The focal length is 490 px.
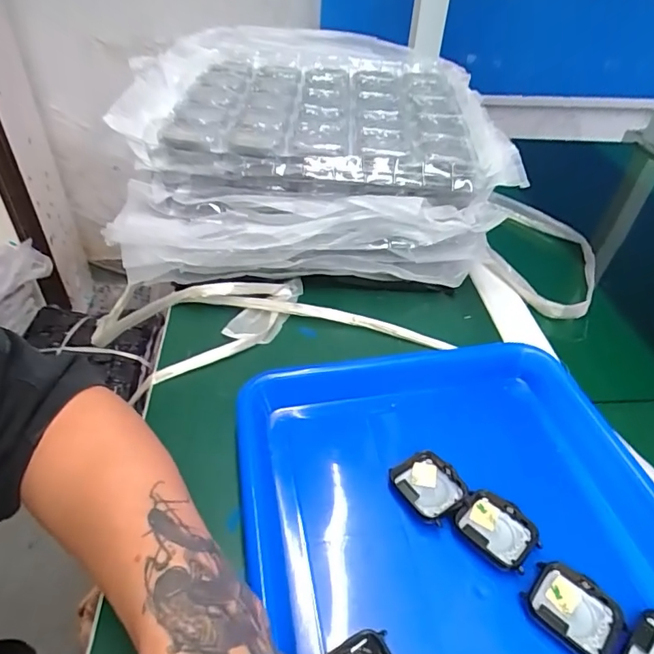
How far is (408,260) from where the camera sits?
463 millimetres

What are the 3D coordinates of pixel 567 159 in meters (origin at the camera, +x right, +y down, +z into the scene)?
(0.443, -0.310, 0.902)

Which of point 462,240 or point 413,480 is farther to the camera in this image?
point 462,240

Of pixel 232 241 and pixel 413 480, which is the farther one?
pixel 232 241

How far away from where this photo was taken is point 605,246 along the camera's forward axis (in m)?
0.889

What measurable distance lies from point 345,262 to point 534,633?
0.317 metres

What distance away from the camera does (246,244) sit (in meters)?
0.440

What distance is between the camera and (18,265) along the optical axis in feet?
3.866

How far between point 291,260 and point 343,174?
0.093 metres

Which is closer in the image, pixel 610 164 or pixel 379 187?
pixel 379 187

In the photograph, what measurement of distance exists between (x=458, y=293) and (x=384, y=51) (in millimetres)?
375

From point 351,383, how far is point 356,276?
0.453ft

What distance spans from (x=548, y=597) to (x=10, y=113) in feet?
4.834

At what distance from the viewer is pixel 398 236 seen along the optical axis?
1.455ft

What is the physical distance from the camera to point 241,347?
0.417 m

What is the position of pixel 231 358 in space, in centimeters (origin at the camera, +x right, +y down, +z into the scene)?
(-8.0, 2.7, 41.1)

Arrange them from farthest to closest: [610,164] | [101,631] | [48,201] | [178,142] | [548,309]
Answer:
1. [48,201]
2. [610,164]
3. [548,309]
4. [178,142]
5. [101,631]

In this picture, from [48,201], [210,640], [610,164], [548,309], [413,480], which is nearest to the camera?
[210,640]

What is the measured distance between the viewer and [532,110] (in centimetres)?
137.0

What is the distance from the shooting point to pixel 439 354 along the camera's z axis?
38.6 centimetres

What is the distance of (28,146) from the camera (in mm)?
1278

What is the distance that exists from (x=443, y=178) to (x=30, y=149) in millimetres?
1276

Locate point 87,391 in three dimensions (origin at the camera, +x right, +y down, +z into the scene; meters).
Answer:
(-0.149, 0.040, 0.305)
